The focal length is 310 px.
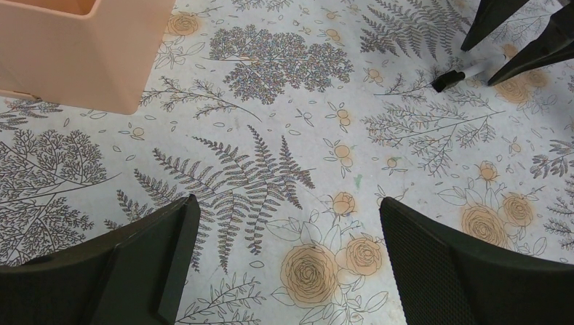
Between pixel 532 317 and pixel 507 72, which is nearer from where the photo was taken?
pixel 532 317

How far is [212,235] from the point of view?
209mm

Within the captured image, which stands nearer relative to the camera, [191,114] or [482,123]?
[191,114]

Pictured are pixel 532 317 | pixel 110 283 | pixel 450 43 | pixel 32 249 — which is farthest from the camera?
pixel 450 43

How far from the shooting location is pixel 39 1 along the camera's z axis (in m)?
0.21

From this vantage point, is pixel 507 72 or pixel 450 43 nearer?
pixel 507 72

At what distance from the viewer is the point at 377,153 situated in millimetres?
258

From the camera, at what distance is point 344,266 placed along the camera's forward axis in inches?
8.44

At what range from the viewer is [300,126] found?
0.26 meters

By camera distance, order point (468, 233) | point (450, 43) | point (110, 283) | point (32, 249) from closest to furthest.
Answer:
1. point (110, 283)
2. point (32, 249)
3. point (468, 233)
4. point (450, 43)

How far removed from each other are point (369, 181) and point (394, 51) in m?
0.15

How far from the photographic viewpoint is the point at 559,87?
1.093 ft

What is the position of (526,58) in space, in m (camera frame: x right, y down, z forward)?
(0.205, -0.089, 0.261)

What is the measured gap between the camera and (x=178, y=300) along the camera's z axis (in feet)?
0.41

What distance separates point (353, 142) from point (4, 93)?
260 mm

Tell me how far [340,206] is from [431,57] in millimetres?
198

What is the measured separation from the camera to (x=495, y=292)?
6.3 centimetres

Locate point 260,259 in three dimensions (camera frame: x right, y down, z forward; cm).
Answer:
(-1.8, 6.4, 20.7)

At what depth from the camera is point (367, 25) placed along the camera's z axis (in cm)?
32.3

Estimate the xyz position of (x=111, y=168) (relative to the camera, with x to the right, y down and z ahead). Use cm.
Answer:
(-12.1, 0.4, 21.7)

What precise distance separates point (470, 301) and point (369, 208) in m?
0.16

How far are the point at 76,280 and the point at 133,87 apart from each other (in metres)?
0.19

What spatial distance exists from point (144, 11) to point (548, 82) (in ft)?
1.33
